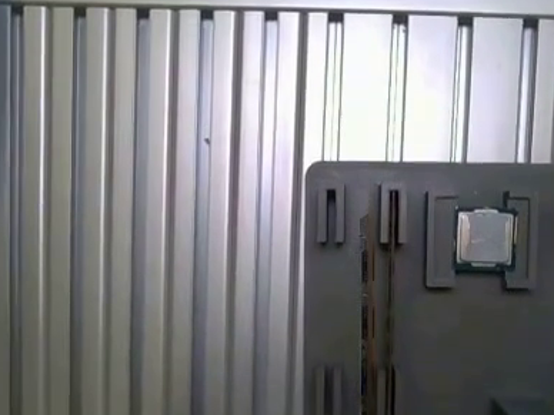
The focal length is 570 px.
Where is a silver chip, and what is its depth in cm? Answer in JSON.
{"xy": [486, 231], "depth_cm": 32.7}
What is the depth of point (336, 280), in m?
0.344
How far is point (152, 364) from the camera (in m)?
0.356
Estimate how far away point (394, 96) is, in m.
0.342
